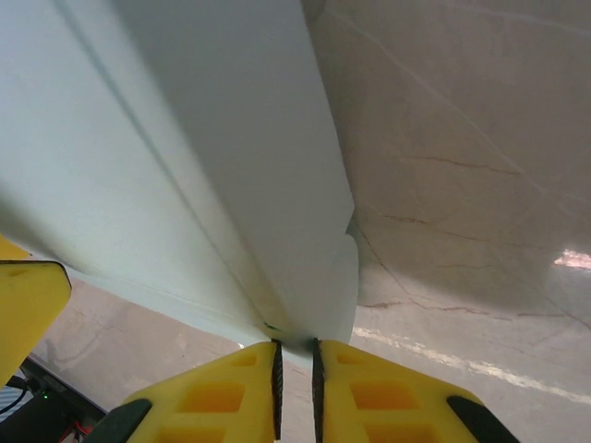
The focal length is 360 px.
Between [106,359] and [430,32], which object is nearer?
[430,32]

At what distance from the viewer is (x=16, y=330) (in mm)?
115

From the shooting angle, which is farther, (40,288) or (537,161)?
(40,288)

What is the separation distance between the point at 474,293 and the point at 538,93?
0.049 metres

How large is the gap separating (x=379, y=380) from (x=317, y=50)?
0.241ft

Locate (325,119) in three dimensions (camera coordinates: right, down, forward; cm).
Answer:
(0.8, -2.5, 8.6)

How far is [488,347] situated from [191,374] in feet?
0.256

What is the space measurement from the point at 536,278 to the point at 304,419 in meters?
0.126

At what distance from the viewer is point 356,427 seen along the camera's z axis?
0.176ft

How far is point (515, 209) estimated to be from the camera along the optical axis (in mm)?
78

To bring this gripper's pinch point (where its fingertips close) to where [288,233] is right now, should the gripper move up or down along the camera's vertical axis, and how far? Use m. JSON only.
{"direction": "up", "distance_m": 0.033}

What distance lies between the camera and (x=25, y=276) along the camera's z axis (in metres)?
0.117

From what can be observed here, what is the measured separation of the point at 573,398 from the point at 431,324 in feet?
0.121

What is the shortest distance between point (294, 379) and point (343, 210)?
0.093 m

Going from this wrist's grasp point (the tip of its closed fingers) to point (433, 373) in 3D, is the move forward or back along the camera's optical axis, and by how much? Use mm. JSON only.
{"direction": "forward", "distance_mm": 20}

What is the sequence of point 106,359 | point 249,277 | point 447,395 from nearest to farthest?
point 447,395, point 249,277, point 106,359

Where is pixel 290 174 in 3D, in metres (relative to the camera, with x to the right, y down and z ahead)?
(0.000, -0.011, 0.082)

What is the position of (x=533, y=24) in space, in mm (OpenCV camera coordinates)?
(43, -35, 63)

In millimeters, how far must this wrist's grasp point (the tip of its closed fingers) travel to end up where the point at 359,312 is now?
32

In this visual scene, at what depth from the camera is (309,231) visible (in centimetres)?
8.9

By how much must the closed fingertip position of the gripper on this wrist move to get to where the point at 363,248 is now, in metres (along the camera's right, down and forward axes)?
(0.019, -0.028, 0.012)

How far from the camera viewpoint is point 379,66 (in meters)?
0.080

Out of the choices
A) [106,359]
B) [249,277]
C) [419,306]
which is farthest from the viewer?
[106,359]

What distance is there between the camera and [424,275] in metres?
0.098

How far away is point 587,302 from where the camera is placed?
3.12 inches

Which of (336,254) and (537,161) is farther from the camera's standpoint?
(336,254)

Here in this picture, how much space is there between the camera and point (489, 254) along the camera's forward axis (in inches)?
3.38
